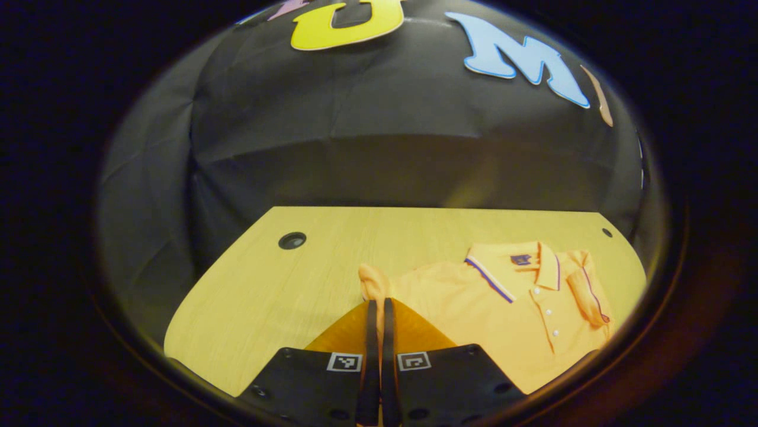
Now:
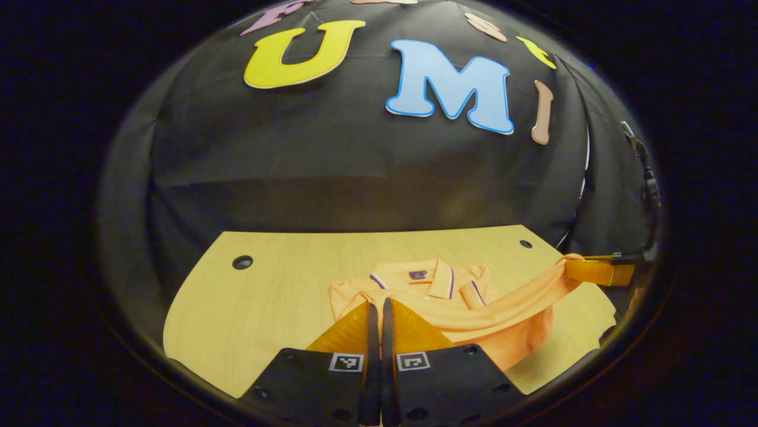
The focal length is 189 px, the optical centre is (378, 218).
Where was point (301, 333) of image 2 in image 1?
hidden
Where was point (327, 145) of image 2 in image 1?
[404, 100]
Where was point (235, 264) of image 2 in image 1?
[283, 243]
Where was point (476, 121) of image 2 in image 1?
[557, 90]
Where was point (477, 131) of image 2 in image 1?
[561, 100]
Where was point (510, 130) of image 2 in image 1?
[587, 105]
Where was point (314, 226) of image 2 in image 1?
[387, 199]
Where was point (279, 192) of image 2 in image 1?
[344, 156]
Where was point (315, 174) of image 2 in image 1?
[390, 133]
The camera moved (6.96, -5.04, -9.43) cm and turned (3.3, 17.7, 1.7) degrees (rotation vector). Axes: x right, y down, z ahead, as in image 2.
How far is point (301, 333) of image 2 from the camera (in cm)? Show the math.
Match in image 1: hidden, so can't triangulate
Estimated depth ~ 23.5 cm
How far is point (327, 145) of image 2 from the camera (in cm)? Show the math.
Match in image 1: (404, 100)
Lens distortion: too large to triangulate
Estimated depth ~ 42.6 cm
